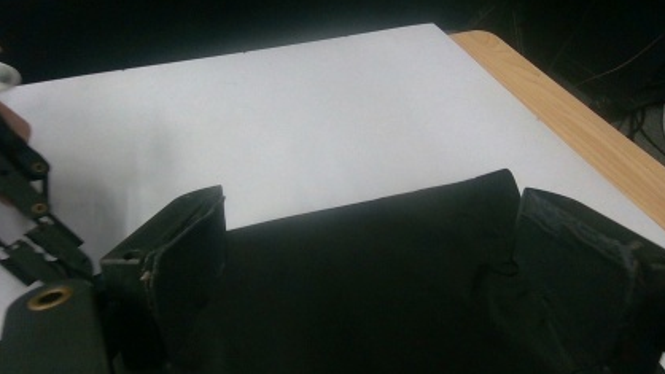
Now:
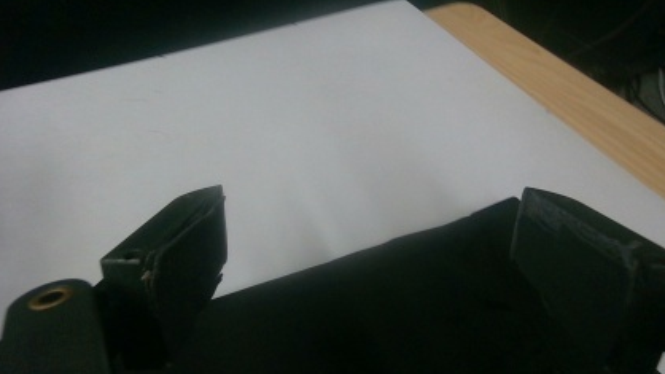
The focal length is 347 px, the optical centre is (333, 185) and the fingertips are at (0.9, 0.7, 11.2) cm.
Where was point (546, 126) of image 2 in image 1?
[535, 129]
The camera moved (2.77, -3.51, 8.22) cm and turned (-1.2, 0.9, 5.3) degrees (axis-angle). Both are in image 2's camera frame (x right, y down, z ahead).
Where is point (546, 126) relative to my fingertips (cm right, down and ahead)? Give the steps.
In image 1: (535, 129)
Lens distortion: small
Without the rotation = (535, 129) rotated by (1.2, -0.9, -5.3) degrees = (522, 104)
Parallax in x = 522 - 546 = -24 px
Pixels from centre = 522 - 333 = 189 px
Depth = (focal length * move right - pixels from centre * move ahead) / parallax = (347 * 2.77 - 189 * 8.22) / (-24) = (961.19 - 1553.58) / (-24) = -592.39 / (-24) = 24.7 cm
Right of the camera ~ 15.3 cm
Down from the camera ~ -4.2 cm
From the fingertips = (right, down, depth) - fingertips = (15.3, -4.2, 24.7) - (0.9, 0.7, 11.2) = (14.4, -4.9, 13.5) cm
Would the fingertips close on that exact spot? no
